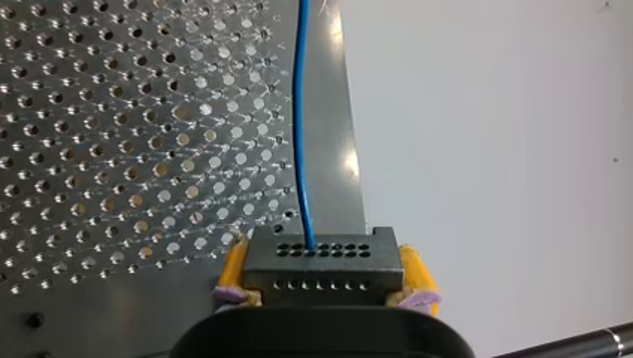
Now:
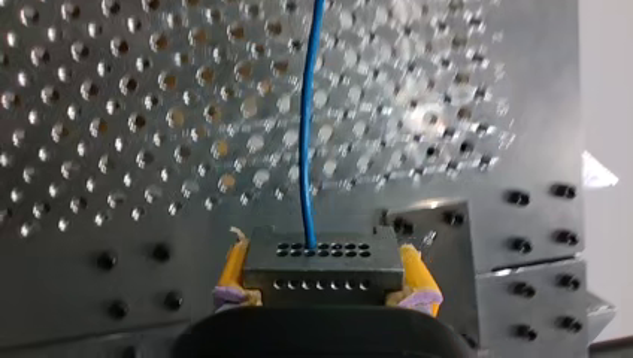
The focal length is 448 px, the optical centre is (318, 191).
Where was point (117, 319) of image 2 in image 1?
out of view
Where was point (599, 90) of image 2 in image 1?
[380, 184]
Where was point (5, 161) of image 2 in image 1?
out of view
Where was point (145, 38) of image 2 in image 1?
[26, 158]
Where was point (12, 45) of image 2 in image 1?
out of view
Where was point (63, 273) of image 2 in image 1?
out of view
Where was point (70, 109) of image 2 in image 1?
out of view
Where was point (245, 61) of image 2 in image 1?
[104, 173]
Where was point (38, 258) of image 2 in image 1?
out of view
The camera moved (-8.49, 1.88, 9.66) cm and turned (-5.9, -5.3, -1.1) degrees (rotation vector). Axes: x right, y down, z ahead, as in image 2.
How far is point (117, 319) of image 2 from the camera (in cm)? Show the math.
Match in image 1: out of view, so can't triangulate
Depth: about 26.0 cm
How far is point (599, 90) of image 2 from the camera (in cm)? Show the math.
Match in image 1: (380, 184)
Lens distortion: small
With the camera's turn undone = (380, 184) rotated by (5.9, 5.3, 1.1) degrees = (424, 139)
Disparity in x = 424 - 599 = -175 px
Pixels from centre = 424 - 318 = 106 px
Depth = (focal length * move right - pixels from centre * move ahead) / disparity = (448 * (-8.49) - 106 * 9.66) / (-175) = (-3803.52 - 1023.96) / (-175) = -4827.48 / (-175) = 27.6 cm
